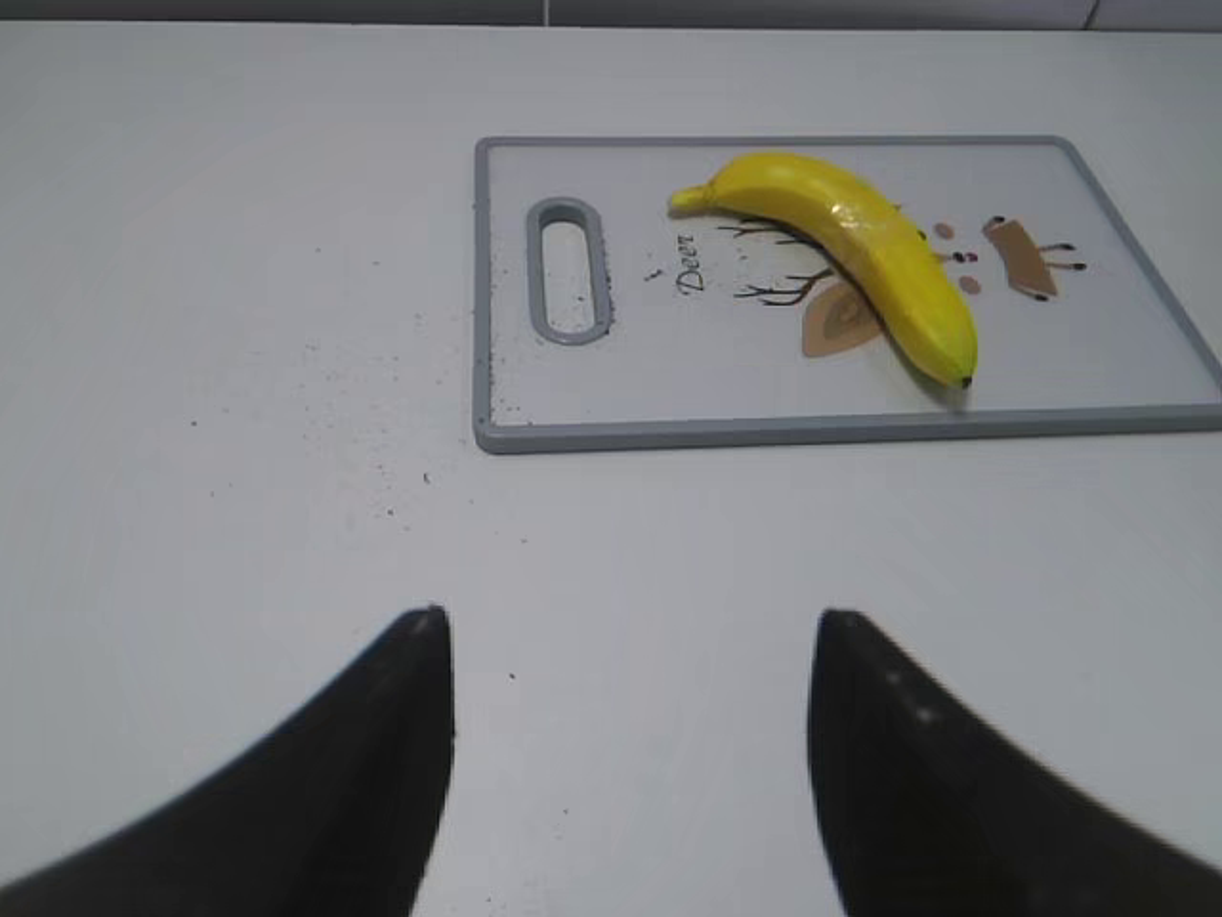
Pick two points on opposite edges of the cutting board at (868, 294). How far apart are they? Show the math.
Real span ≈ 35.4 cm
Edges: (475, 296), (1172, 293)
Apparent span = √((1172 − 475)² + (296 − 293)²) = 697 px
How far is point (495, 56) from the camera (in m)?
0.61
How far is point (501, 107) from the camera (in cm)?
57.7
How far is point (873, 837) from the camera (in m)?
0.10
